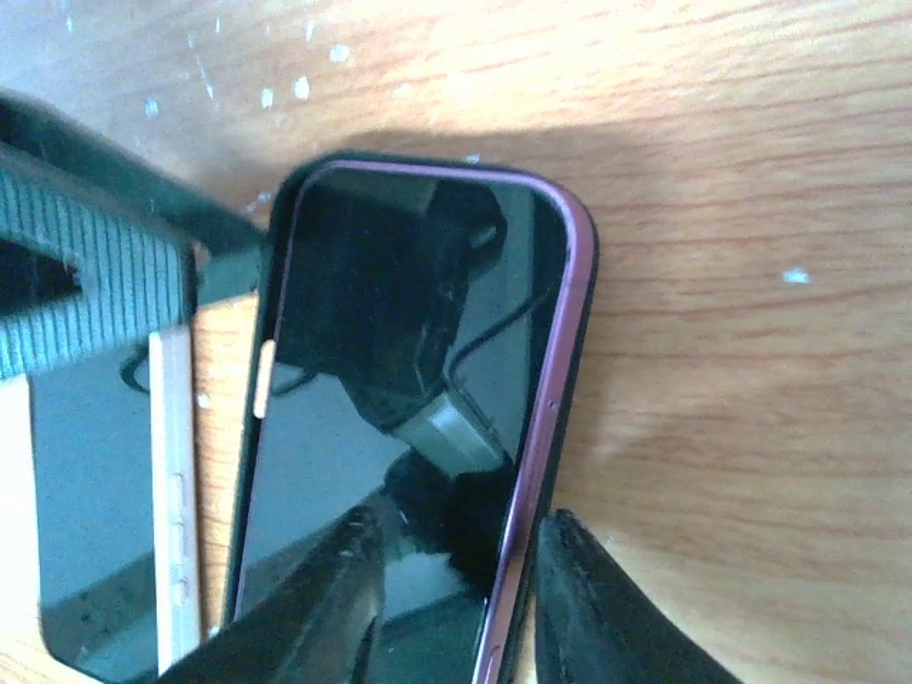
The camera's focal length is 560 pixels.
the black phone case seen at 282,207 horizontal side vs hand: left
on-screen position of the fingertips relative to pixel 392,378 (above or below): below
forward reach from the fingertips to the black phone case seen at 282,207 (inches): 2
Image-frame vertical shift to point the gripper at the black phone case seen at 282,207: up
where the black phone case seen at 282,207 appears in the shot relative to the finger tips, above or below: above
